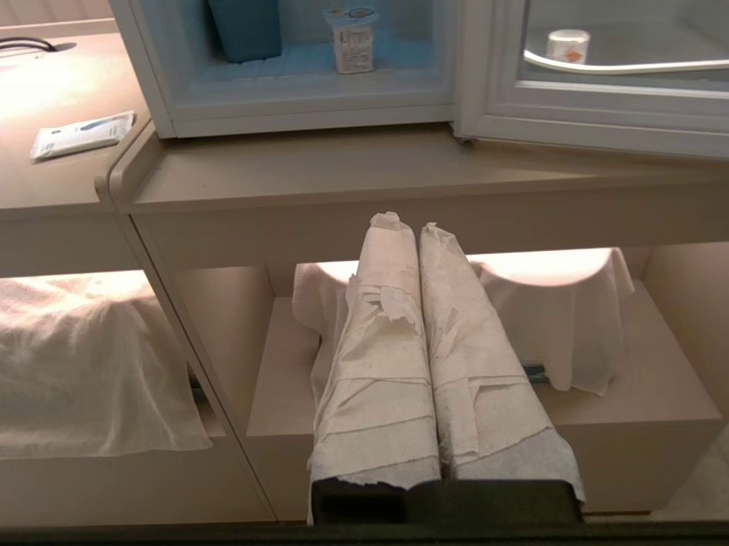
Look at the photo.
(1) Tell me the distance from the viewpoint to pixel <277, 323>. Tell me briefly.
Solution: It's 104.1 centimeters away.
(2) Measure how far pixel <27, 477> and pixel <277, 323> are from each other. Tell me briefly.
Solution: It's about 54.4 centimeters.
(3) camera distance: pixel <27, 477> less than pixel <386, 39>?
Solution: no
